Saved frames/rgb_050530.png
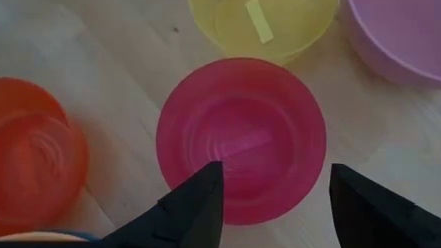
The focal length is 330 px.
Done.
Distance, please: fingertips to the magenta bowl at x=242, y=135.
16.2 centimeters

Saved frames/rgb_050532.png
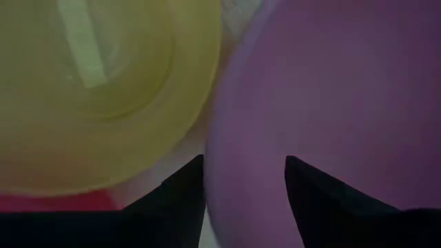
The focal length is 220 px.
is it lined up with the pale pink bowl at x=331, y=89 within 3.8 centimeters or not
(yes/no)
no

